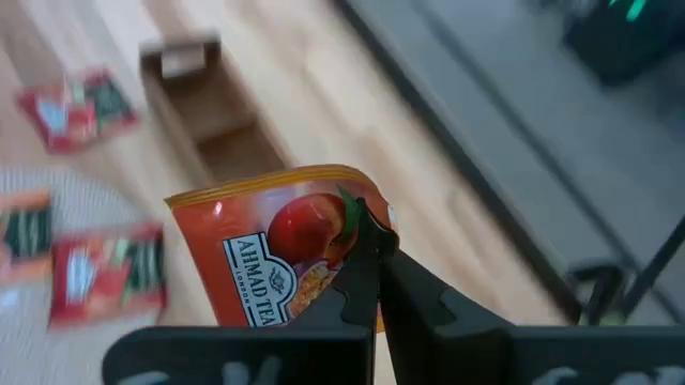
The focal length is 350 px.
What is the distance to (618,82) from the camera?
218.7 centimetres

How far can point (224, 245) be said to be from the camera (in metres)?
0.11

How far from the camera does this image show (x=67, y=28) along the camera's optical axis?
0.34 metres

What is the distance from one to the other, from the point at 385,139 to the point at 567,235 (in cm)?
155.6

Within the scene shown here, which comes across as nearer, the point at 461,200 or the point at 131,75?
the point at 131,75

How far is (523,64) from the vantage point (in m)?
2.02

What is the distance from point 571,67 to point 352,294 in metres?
2.64

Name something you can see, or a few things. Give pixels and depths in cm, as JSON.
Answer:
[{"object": "red-orange sachet", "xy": [280, 265], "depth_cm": 10.8}]

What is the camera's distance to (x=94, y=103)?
12.46 inches

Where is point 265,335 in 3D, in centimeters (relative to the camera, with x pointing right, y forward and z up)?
(-0.8, 3.6, -1.5)

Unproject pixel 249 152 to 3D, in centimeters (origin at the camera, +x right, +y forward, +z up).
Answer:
(-9.2, 34.1, 4.1)

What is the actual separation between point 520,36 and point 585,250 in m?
1.34

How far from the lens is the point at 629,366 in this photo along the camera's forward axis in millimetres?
37

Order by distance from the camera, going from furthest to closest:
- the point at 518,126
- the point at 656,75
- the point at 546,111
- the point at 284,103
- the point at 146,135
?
the point at 656,75, the point at 546,111, the point at 518,126, the point at 284,103, the point at 146,135

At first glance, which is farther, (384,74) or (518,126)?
(518,126)

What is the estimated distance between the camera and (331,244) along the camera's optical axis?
0.356 feet

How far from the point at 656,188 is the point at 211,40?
247.9cm

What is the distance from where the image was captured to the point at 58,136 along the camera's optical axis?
0.969 feet
